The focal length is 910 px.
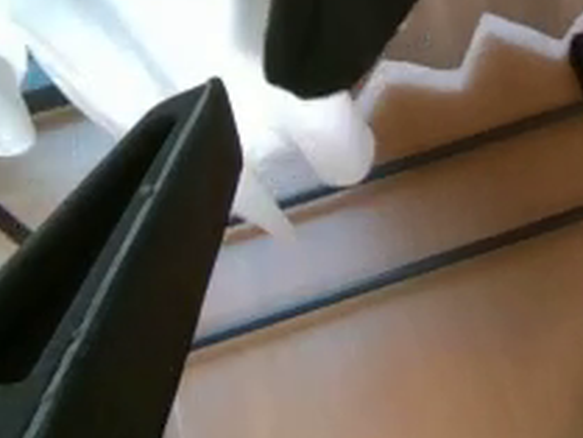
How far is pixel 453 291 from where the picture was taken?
52.29 inches

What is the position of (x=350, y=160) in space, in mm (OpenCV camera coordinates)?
(66, -65, 1002)

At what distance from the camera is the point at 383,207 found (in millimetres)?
1408

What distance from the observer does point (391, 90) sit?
1.49m

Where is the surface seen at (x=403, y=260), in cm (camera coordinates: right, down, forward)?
(16.8, 6.1, 136.4)

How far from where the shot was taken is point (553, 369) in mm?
1239

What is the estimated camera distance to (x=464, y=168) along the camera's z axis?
1402 mm

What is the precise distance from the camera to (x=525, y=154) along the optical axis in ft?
4.54

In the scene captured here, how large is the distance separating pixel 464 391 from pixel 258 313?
1.059ft

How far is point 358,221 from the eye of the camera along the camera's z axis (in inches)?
55.51

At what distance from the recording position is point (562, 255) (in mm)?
1310

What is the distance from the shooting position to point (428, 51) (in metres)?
1.42

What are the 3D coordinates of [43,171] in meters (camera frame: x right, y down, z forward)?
(-0.372, -0.079, 1.544)
